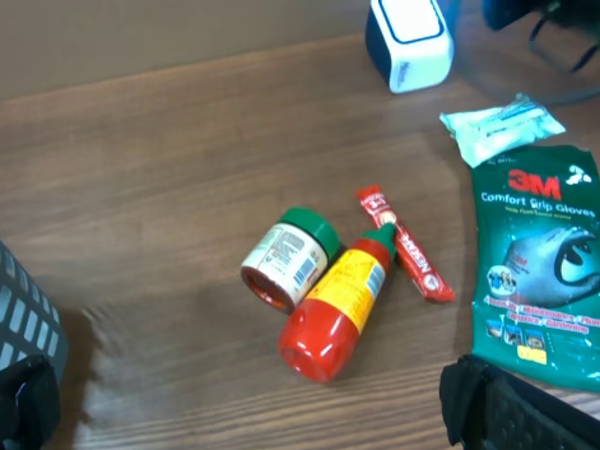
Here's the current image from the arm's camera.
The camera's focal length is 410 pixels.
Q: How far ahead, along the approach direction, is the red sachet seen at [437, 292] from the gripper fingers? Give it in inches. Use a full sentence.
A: Projected onto the approach axis, the distance from the fingertips to the red sachet seen at [437, 292] comes to 10.4in.
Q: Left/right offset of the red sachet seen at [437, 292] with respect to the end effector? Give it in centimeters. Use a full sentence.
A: The lateral move that lines the hand up with the red sachet seen at [437, 292] is 17.7cm to the right.
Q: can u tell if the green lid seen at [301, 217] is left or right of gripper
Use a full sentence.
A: For alignment with the green lid seen at [301, 217], the direction of travel is right.
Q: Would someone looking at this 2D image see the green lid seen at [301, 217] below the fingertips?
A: No.
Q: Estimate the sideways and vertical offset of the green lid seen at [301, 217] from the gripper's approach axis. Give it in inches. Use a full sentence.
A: The alignment correction needed for the green lid seen at [301, 217] in the tool frame is 1.7in to the right and 3.6in down.
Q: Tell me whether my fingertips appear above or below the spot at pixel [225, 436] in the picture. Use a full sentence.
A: In the picture, the fingertips are above the spot at pixel [225, 436].
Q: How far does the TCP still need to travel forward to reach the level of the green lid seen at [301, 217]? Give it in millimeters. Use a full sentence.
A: To be level with the green lid seen at [301, 217], the gripper must still advance 290mm.
